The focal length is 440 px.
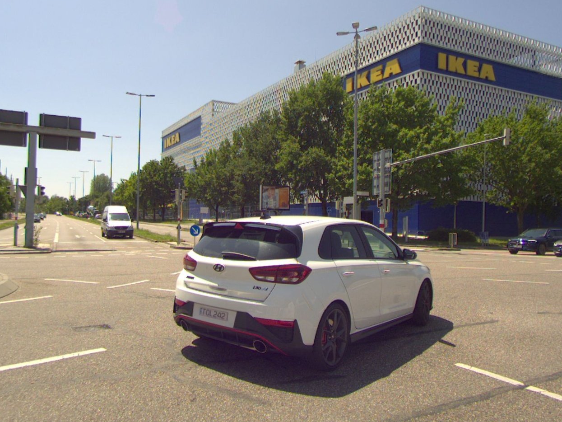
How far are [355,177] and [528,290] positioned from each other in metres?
34.4

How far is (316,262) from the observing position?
430 cm

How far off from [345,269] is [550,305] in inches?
218

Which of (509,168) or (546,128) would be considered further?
(509,168)

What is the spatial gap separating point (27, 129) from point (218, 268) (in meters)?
21.8

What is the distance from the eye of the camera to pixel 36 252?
1654cm

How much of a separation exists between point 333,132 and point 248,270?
1984 inches

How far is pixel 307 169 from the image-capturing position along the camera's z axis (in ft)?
169

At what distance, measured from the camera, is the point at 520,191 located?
4863 cm

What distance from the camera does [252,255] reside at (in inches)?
149

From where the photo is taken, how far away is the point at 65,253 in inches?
628

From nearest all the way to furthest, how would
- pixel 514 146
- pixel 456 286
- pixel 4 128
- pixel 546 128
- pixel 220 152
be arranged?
1. pixel 456 286
2. pixel 4 128
3. pixel 546 128
4. pixel 514 146
5. pixel 220 152

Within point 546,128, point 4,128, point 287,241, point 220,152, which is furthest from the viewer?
point 220,152

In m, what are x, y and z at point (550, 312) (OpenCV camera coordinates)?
(4.27, 1.56, 7.75)

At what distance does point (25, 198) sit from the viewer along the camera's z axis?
20966 mm

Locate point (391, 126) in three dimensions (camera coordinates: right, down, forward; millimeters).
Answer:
(10429, -7848, 44599)

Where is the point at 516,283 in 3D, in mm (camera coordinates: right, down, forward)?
(5345, 1601, 11023)

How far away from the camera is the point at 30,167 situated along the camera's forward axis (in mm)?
21163

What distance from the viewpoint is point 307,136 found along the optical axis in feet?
191

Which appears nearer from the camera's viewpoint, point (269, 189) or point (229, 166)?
point (269, 189)

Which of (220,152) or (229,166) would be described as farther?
(220,152)

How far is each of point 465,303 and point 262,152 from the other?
56.5 meters

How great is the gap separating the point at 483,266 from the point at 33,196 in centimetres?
2000
